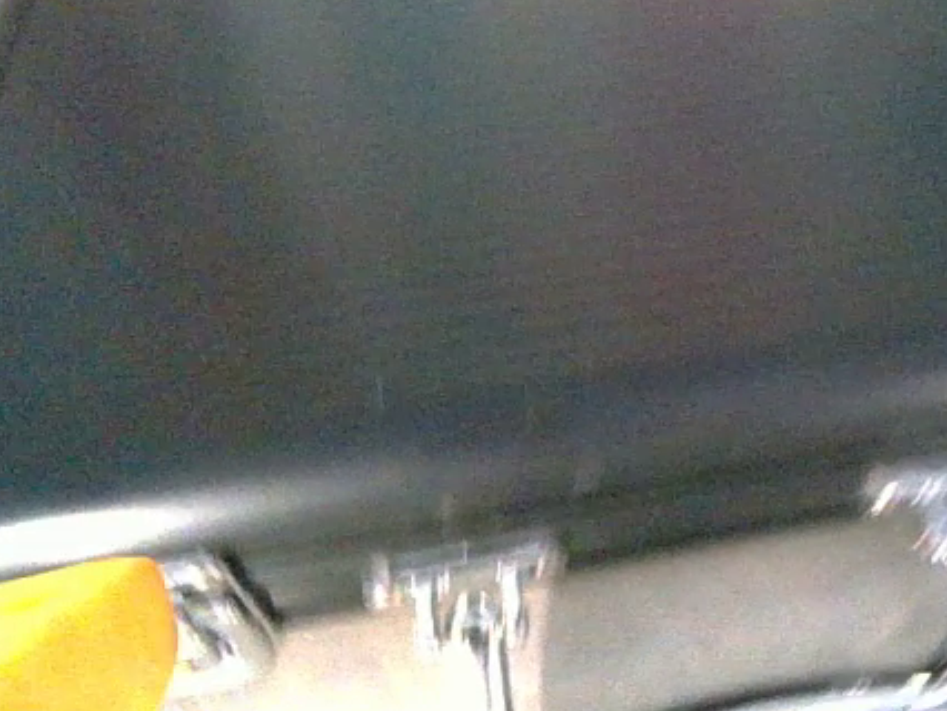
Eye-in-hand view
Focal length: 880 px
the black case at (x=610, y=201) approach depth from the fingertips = 8.7cm
